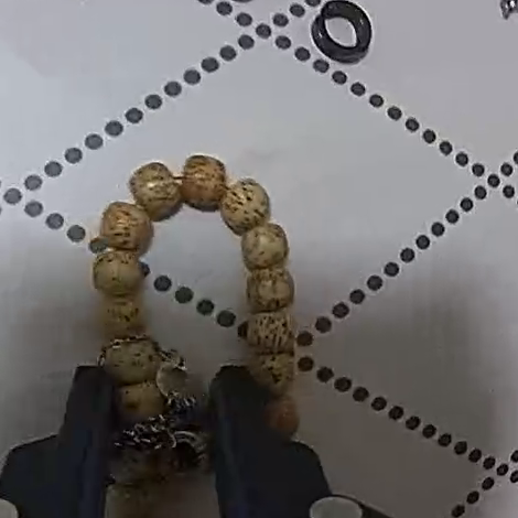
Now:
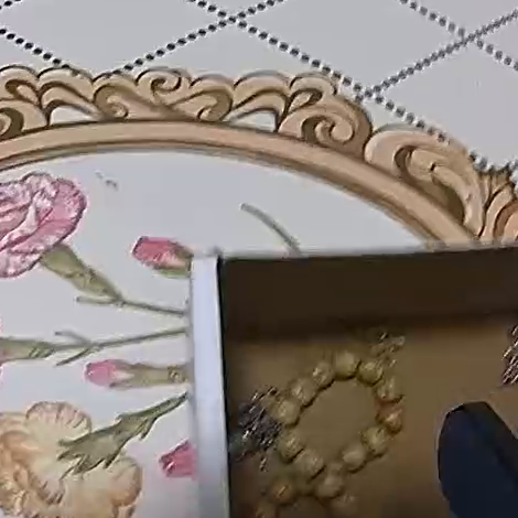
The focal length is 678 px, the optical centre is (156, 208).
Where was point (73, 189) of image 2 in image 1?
out of view
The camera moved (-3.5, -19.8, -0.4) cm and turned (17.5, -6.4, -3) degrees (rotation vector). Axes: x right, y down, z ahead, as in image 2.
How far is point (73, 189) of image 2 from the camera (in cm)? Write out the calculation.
Match in image 1: out of view, so can't triangulate
Depth by eye ≈ 23.9 cm
